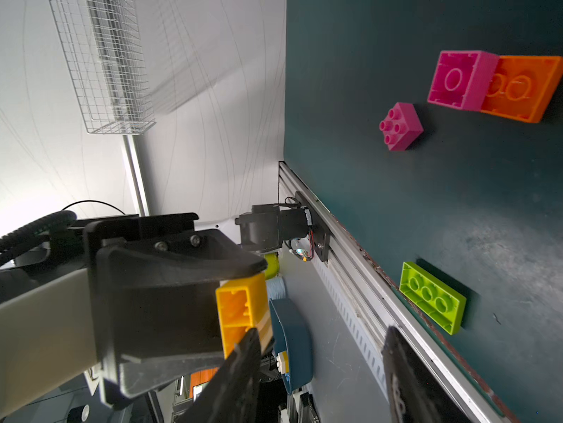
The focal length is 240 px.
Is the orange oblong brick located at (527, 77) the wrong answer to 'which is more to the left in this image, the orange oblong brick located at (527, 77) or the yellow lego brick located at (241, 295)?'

yes

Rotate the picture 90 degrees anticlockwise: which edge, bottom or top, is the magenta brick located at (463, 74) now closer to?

top

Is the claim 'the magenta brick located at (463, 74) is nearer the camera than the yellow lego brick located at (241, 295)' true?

no

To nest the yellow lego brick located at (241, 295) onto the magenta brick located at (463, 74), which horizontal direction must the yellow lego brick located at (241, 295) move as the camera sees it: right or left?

right

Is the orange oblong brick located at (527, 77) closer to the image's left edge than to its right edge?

no

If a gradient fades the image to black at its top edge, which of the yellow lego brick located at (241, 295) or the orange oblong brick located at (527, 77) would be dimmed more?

the orange oblong brick

